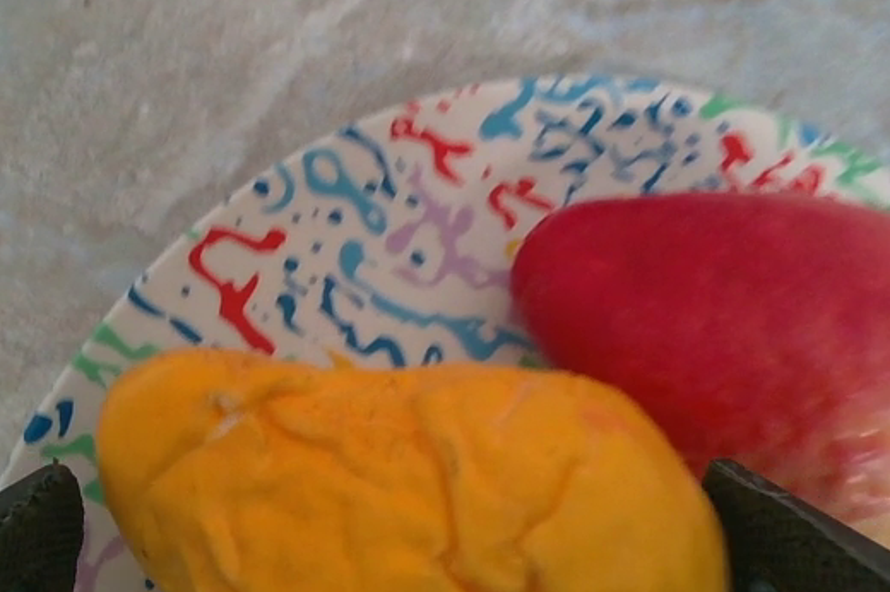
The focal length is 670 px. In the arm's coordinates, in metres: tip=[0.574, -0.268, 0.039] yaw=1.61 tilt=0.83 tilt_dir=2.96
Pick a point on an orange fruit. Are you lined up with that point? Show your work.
Orange fruit: pixel (415, 539)
Going straight down, the gripper lands at: (387, 499)
Offset right in the image ~ -0.005 m (measured in the arm's xy plane; from this camera angle, the point appears right of the landing spot)
Offset up in the image ~ -0.004 m
Image right, in the arm's axes = (cos(yaw), sin(yaw)) = (cos(1.61), sin(1.61)) = (-0.039, 0.999)
Image up, in the arm's axes = (-sin(yaw), cos(yaw)) = (-0.999, -0.039)
Move = offset right * image right + offset up * image up = -0.005 * (-0.039, 0.999) + (-0.004) * (-0.999, -0.039) = (0.004, -0.005) m
New position = tip + move = (0.574, -0.268) + (0.004, -0.005) = (0.578, -0.273) m
Length of the move = sqrt(0.004**2 + (-0.005)**2) = 0.006 m
Lined up (within 0.02 m)? 0.006 < 0.02, so yes
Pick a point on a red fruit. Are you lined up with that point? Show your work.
Red fruit: pixel (723, 325)
Going straight down, the gripper lands at: (387, 499)
Offset right in the image ~ 0.047 m
Offset up in the image ~ 0.024 m
Image right, in the arm's axes = (cos(yaw), sin(yaw)) = (cos(1.61), sin(1.61)) = (-0.039, 0.999)
Image up, in the arm's axes = (-sin(yaw), cos(yaw)) = (-0.999, -0.039)
Move = offset right * image right + offset up * image up = 0.047 * (-0.039, 0.999) + 0.024 * (-0.999, -0.039) = (-0.026, 0.046) m
New position = tip + move = (0.574, -0.268) + (-0.026, 0.046) = (0.548, -0.222) m
Length of the move = sqrt((-0.026)**2 + 0.046**2) = 0.053 m
Lined up (within 0.02 m)? 0.053 >= 0.02, so no
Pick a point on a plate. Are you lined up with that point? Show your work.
Plate: pixel (346, 223)
Going straight down, the gripper lands at: (387, 499)
Offset right in the image ~ -0.002 m
Offset up in the image ~ 0.051 m
Image right, in the arm's axes = (cos(yaw), sin(yaw)) = (cos(1.61), sin(1.61)) = (-0.039, 0.999)
Image up, in the arm's axes = (-sin(yaw), cos(yaw)) = (-0.999, -0.039)
Move = offset right * image right + offset up * image up = -0.002 * (-0.039, 0.999) + 0.051 * (-0.999, -0.039) = (-0.051, -0.004) m
New position = tip + move = (0.574, -0.268) + (-0.051, -0.004) = (0.523, -0.272) m
Length of the move = sqrt((-0.051)**2 + (-0.004)**2) = 0.051 m
Lined up (within 0.02 m)? 0.051 >= 0.02, so no
